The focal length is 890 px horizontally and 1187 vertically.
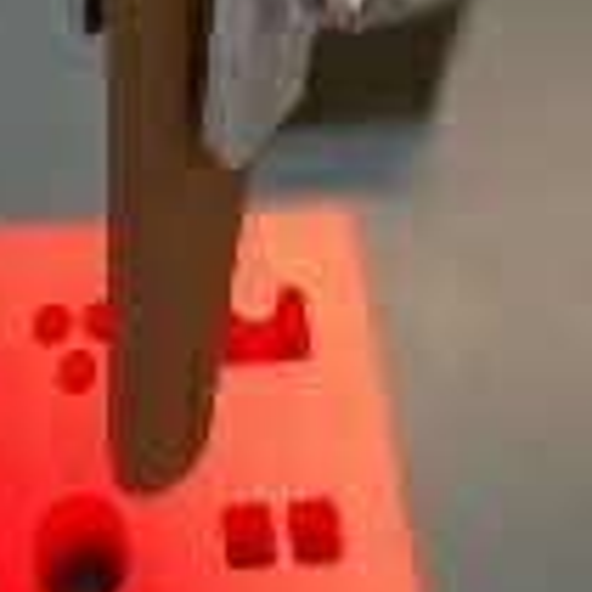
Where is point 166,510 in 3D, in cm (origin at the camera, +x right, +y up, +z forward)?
(-4.9, -6.0, 33.4)

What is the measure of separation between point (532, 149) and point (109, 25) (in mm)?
399

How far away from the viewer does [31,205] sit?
43.8 cm

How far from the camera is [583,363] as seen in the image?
1.476 ft

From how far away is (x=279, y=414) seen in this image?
0.36m

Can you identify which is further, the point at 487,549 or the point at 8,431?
the point at 487,549

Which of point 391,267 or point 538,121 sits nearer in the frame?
point 391,267

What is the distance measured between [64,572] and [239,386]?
0.09 metres

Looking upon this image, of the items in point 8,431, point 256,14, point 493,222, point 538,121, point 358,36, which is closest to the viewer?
point 256,14

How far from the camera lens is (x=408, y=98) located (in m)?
0.48

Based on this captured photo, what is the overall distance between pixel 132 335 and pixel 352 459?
182 millimetres

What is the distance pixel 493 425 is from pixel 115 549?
0.593 feet

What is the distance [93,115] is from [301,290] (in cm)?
15.7

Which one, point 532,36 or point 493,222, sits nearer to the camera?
point 493,222

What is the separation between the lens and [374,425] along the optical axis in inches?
14.26

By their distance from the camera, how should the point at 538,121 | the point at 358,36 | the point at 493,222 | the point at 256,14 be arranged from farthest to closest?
the point at 538,121 → the point at 493,222 → the point at 358,36 → the point at 256,14

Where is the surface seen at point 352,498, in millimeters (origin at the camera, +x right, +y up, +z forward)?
(20, -57, 349)

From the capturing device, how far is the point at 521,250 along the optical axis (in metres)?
0.47

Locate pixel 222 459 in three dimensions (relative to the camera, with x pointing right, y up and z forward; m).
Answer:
(-0.029, -0.047, 0.346)

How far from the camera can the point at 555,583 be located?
1.321 ft

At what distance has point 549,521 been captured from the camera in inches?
16.30

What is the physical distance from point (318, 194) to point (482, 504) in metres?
0.14

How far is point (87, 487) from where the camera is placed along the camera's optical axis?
1.089ft
